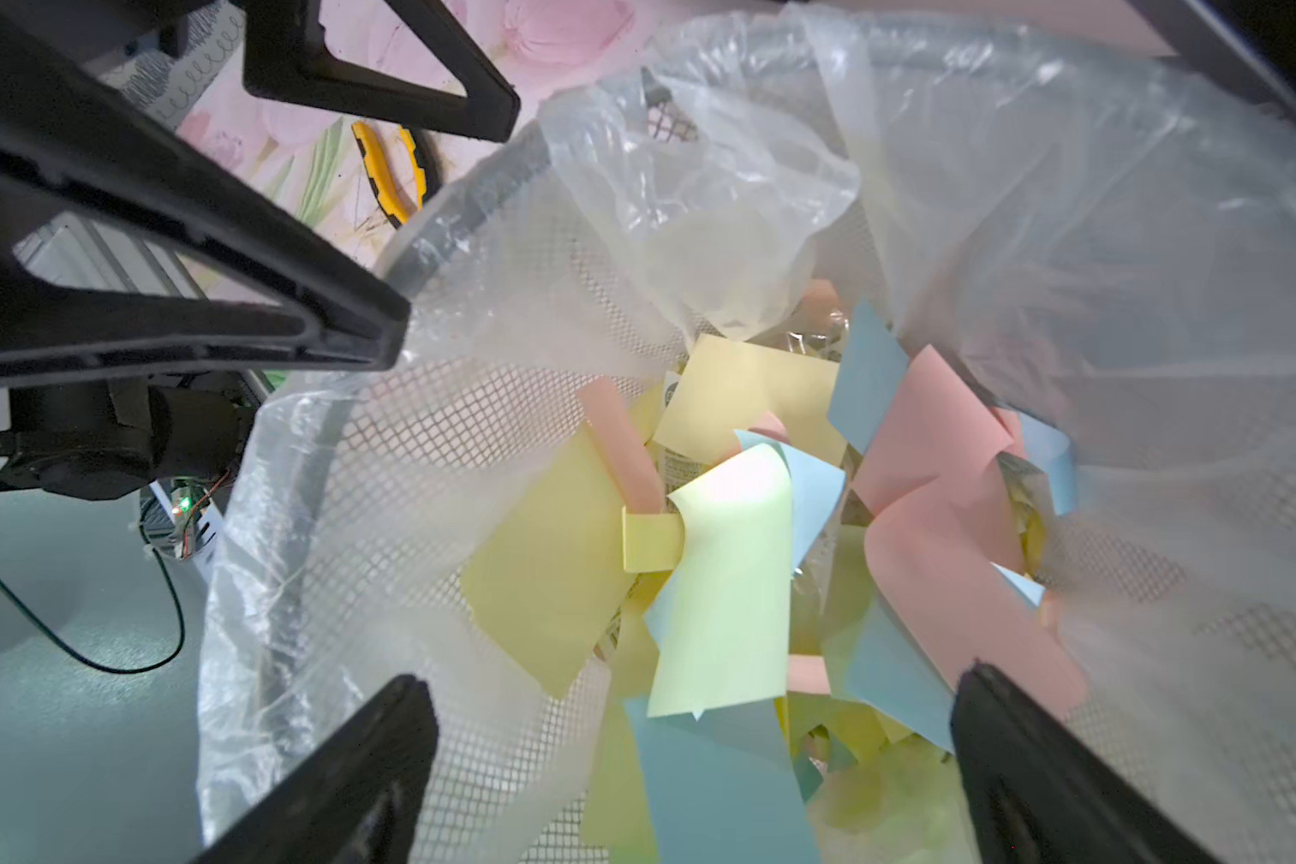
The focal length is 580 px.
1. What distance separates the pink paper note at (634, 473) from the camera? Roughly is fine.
0.23 m
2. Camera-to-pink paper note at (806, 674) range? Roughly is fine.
0.19 m
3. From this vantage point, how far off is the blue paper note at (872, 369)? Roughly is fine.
0.22 m
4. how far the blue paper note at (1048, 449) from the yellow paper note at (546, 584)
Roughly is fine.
0.18 m
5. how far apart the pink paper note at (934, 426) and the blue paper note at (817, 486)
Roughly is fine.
0.08 m
